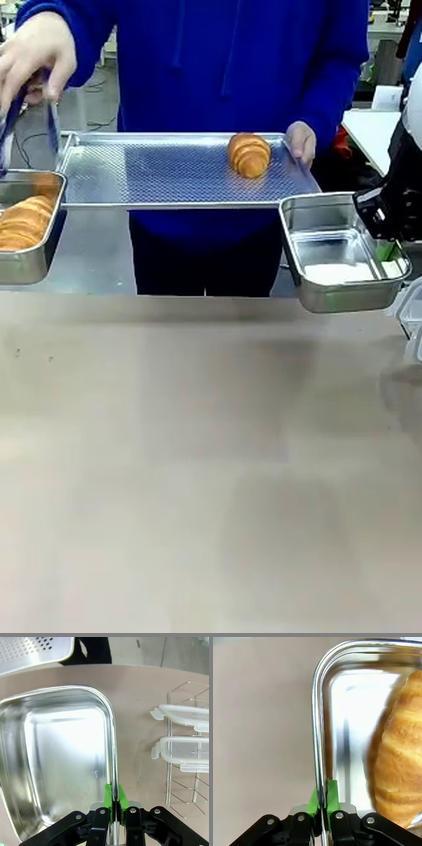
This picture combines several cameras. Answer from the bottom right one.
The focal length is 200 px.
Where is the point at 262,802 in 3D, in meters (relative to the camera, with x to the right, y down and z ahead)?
(-0.122, 0.137, 0.411)

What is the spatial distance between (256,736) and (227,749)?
0.238 ft

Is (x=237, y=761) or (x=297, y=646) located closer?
(x=297, y=646)

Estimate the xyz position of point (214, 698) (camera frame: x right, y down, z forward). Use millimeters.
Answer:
(-224, -91, 380)

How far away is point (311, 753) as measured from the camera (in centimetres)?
39.7

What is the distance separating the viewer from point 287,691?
38.0 centimetres

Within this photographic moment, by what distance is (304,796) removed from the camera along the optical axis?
0.409 m

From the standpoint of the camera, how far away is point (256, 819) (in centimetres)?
41.5

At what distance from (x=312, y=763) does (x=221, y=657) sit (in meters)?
0.303

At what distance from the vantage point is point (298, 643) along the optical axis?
0.367 m

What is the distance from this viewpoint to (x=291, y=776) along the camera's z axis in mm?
403

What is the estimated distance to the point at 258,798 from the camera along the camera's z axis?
0.409 m

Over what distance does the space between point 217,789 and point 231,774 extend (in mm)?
57

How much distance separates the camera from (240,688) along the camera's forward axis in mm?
378

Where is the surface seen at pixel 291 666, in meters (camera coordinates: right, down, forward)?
(-0.052, -0.150, 0.373)

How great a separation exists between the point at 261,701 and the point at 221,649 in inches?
6.18

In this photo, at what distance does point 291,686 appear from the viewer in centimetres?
37.9

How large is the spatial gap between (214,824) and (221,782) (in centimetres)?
12.5

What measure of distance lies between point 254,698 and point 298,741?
12.6 centimetres
